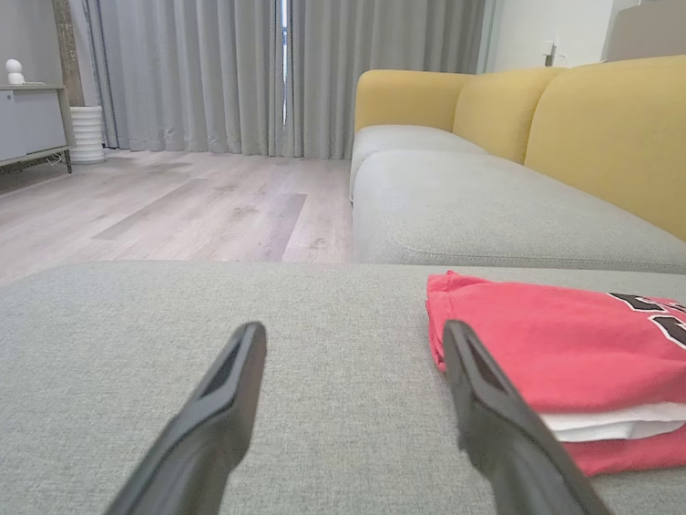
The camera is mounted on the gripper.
The spot at [204, 180] appears at a camera distance of 267.8 centimetres.
The spot at [646, 245] appears at a camera distance of 70.1 centimetres.
The spot at [1, 172] appears at a camera distance of 264.5 centimetres.
